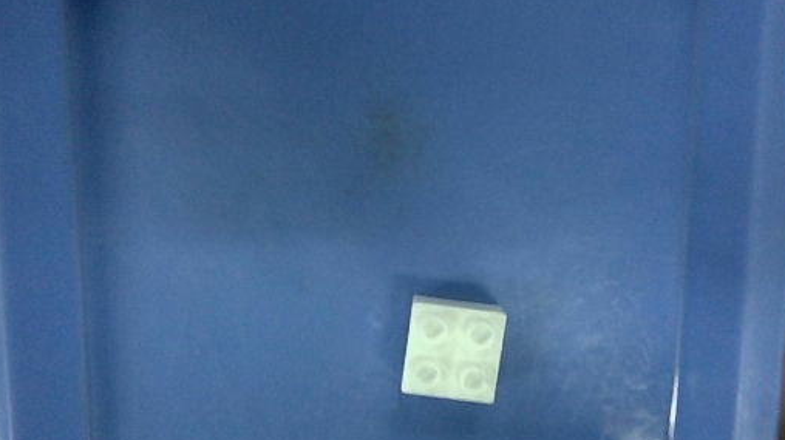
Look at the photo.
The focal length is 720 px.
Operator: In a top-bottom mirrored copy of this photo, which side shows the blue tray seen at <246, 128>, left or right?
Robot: Left.
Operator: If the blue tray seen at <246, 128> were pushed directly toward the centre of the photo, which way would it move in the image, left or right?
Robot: Right.
